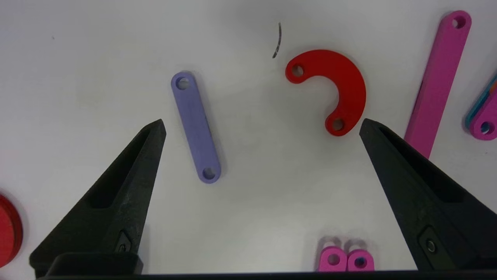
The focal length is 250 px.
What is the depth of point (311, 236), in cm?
20.0
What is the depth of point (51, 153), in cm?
20.6
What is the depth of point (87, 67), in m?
0.201
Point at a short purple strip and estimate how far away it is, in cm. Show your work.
Location: (196, 126)
Endpoints: (180, 72), (213, 183)
Span in the image = sqrt((213 - 180)^2 + (183 - 72)^2) = 116 px
Real span: about 8.8 cm
Distance = focal length * real span / span in the image = 250 * 8.8 / 116 = 19.0 cm
